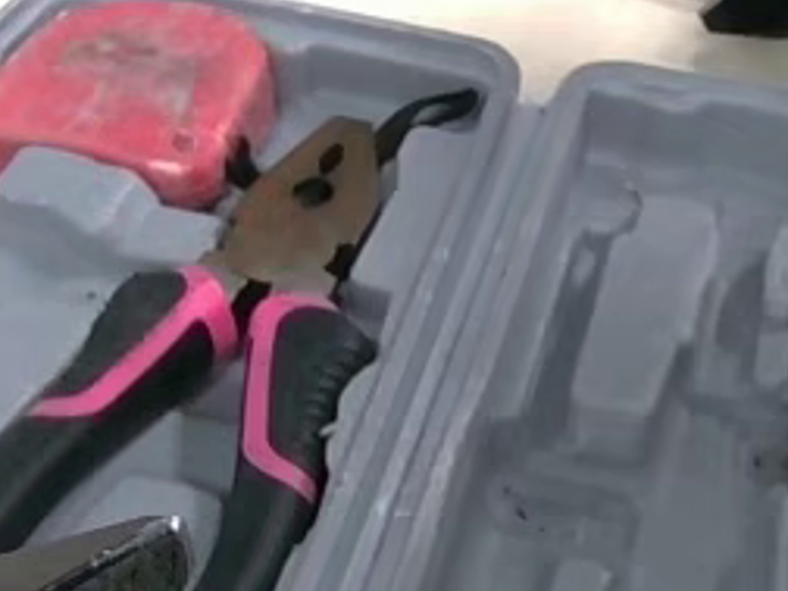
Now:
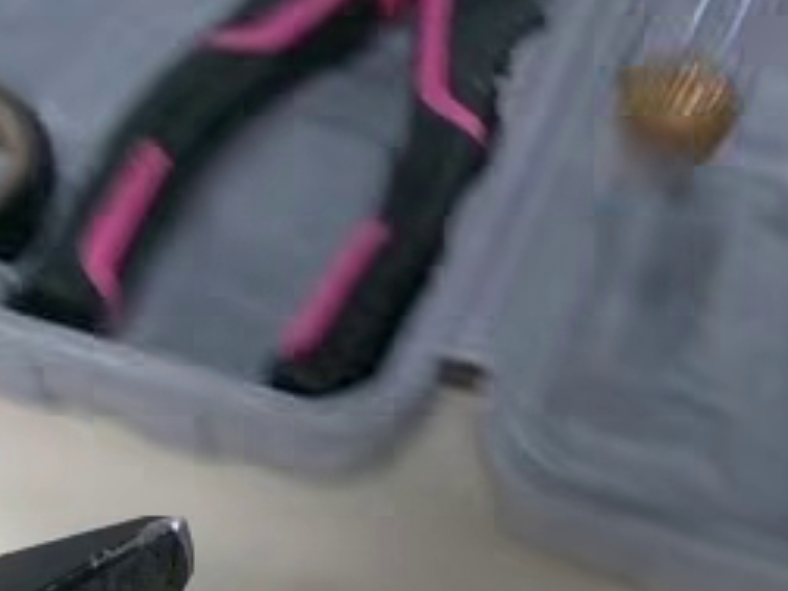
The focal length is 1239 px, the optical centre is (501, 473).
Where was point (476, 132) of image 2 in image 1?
[302, 487]
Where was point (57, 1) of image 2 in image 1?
out of view
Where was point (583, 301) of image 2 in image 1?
out of view
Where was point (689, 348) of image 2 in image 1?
out of view
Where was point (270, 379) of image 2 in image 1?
out of view
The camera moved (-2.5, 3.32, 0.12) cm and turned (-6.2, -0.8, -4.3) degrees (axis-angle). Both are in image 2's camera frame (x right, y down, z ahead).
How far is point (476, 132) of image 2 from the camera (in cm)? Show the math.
Same point in image 1: (302, 487)
Lens distortion: small
Corrected for the turn = (302, 487) rotated by (6.2, 0.8, 4.3) degrees = (323, 338)
Parallax in y = 338 - 132 = 206 px
Pixels from centre = 338 - 473 = -135 px
Depth = (focal length * move down - pixels from centre * move ahead) / parallax = (1239 * 3.32 - (-135) * 0.12) / 206 = (4113.48 - (-16.2)) / 206 = 4129.68 / 206 = 20.0 cm
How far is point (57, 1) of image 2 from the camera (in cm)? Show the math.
Same point in image 1: out of view, so can't triangulate
Depth by eye ~ 22.0 cm
